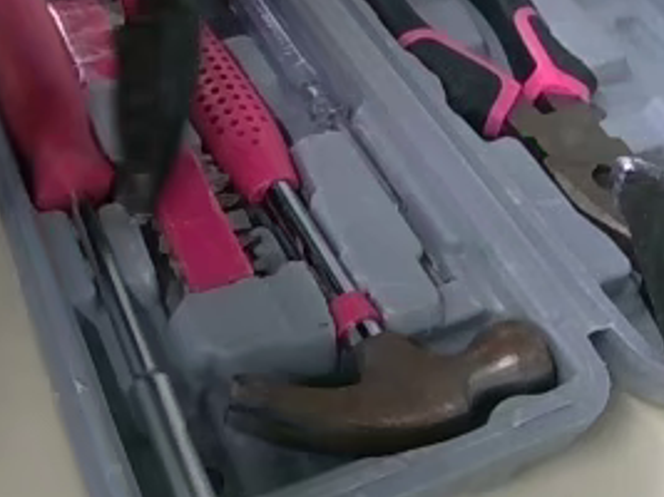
- Looking at this photo, is the point at (453, 18) farther from the camera than the point at (575, 219)?
[A] Yes [B] No
- A
- Checking: how far is the point at (575, 219) from the red-handled screwdriver @ (33, 100)?
[A] 15cm [B] 23cm
- A
- Estimate the camera's range to the red-handled screwdriver @ (33, 100).
[A] 26cm [B] 14cm
- A
- Is the point at (523, 75) nearer the camera than the point at (108, 373) is?
[A] No [B] Yes
- A
- Looking at this photo, what's the depth of the point at (142, 468)?
[A] 37cm [B] 22cm [C] 102cm [D] 61cm
- B
- Give me the range from the camera to the point at (518, 495).
[A] 65cm [B] 40cm [C] 25cm
- C
- does the point at (511, 470) sit further than 14cm away from the lens
[A] No [B] Yes
- B
- How much is the distance from the point at (511, 470) to the point at (453, 18)?
[A] 11cm [B] 22cm [C] 16cm
- C
